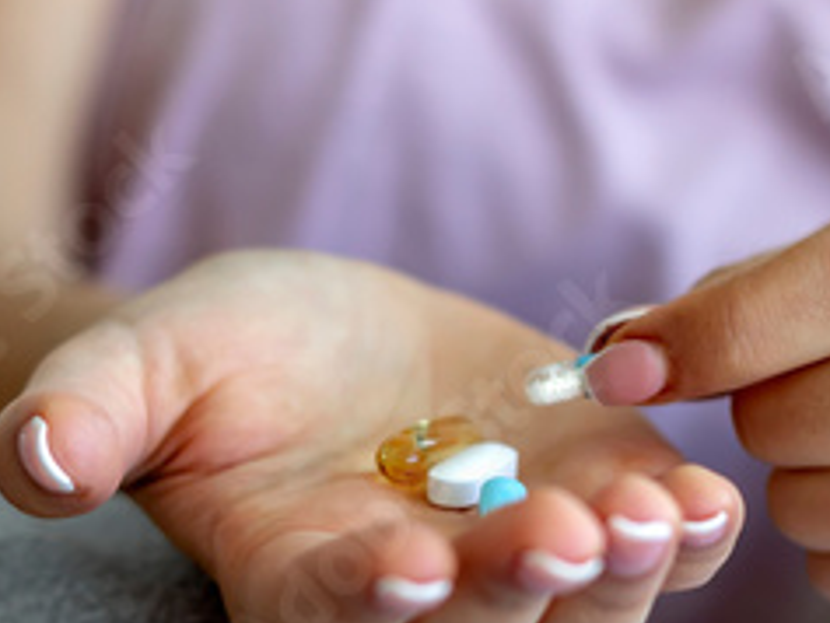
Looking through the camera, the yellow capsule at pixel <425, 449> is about 28.1 centimeters away.
